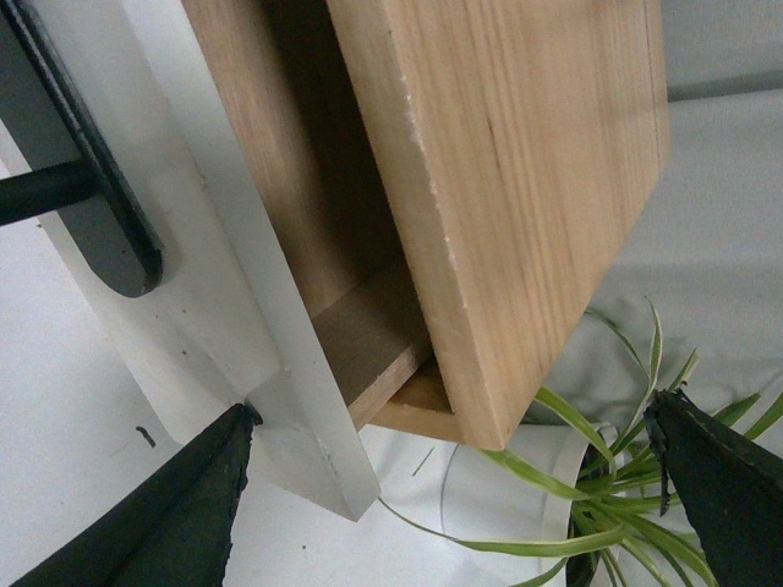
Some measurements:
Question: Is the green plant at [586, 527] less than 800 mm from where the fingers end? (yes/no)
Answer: Yes.

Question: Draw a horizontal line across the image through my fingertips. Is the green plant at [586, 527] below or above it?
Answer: Below.

